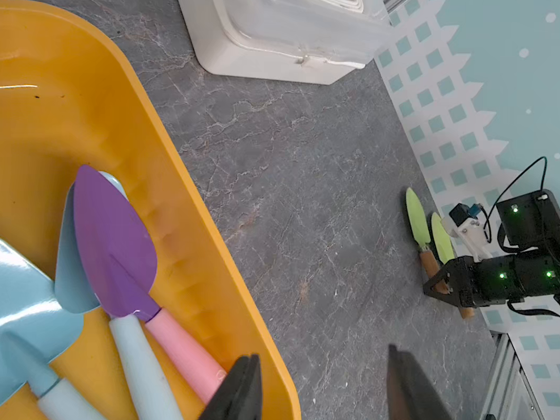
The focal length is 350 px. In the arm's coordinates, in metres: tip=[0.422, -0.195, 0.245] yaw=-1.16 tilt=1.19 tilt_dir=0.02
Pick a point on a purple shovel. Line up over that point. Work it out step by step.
Purple shovel: pixel (112, 237)
Going straight down, the gripper lands at: (88, 400)
Gap right in the picture ≈ -0.016 m, after correcting for the viewing angle (in raw pixels, the point is right of the landing spot)
Gap up in the picture ≈ 0.095 m
Picture right, in the arm's axes = (cos(yaw), sin(yaw)) = (cos(-1.16), sin(-1.16)) = (0.399, -0.917)
Picture up, in the arm's axes = (-sin(yaw), cos(yaw)) = (0.917, 0.399)
Move = gap right * picture right + gap up * picture up = -0.016 * (0.399, -0.917) + 0.095 * (0.917, 0.399) = (0.081, 0.053) m
Target = tip + move = (0.422, -0.195) + (0.081, 0.053) = (0.503, -0.142) m
Length of the move = sqrt(0.081^2 + 0.053^2) = 0.097 m
Lined up before the move (within 0.02 m)? 0.097 >= 0.02, so no
